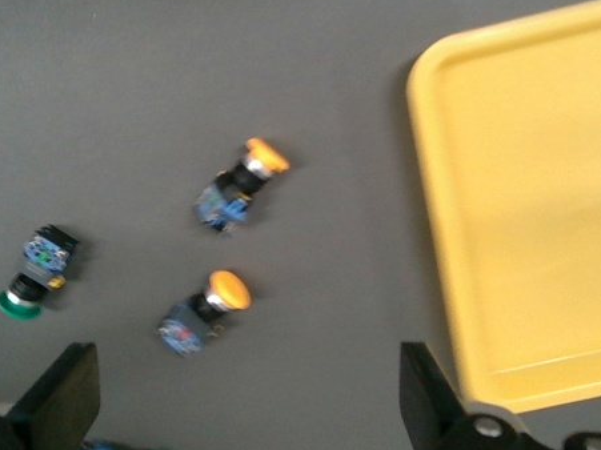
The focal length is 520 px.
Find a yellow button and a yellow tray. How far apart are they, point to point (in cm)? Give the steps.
Yellow button: at (225, 284), depth ≈ 44.6 cm
Yellow tray: at (555, 117), depth ≈ 42.7 cm
Gap across the image ≈ 31.0 cm
Depth gap = 44.6 − 42.7 = 1.9 cm
Total distance = √(gap across the image² + depth gap²) = √(31.0² + 1.9²) = 31.1 cm
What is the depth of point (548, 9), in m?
0.414
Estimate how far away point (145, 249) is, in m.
0.462
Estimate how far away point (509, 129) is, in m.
0.429
